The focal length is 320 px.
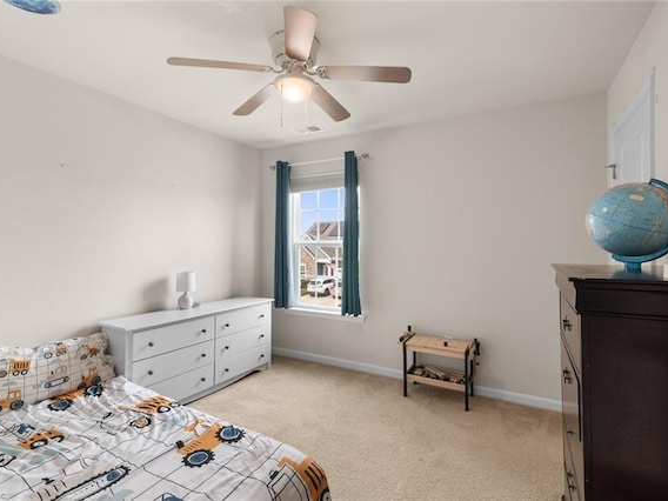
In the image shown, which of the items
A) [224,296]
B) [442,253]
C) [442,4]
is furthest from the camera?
[224,296]

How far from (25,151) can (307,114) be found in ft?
7.07

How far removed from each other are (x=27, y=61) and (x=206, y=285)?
7.50 feet

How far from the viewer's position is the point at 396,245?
341cm

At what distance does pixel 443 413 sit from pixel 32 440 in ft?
8.74

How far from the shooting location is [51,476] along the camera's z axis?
138 cm

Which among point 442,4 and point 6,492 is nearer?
point 6,492

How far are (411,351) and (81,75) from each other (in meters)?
3.60

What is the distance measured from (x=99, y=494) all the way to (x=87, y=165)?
94.8 inches

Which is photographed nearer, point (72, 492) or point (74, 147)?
point (72, 492)

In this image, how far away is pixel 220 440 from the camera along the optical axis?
1599mm

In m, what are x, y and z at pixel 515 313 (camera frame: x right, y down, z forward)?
(1.63, 0.56, 2.87)

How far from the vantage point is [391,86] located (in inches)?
98.7

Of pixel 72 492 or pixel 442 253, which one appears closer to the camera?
pixel 72 492

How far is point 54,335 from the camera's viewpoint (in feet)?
8.12

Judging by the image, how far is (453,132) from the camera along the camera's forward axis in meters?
3.12

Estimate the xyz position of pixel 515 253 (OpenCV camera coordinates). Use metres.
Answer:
(1.63, 0.03, 2.87)

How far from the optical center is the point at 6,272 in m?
2.25

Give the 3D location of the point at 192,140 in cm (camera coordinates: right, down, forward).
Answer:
(-149, -116, 345)

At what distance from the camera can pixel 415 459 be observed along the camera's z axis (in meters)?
2.11

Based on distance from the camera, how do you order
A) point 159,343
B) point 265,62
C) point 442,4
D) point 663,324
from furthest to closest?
point 159,343
point 265,62
point 442,4
point 663,324

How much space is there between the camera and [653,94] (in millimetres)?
1610

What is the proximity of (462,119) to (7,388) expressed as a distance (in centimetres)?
396
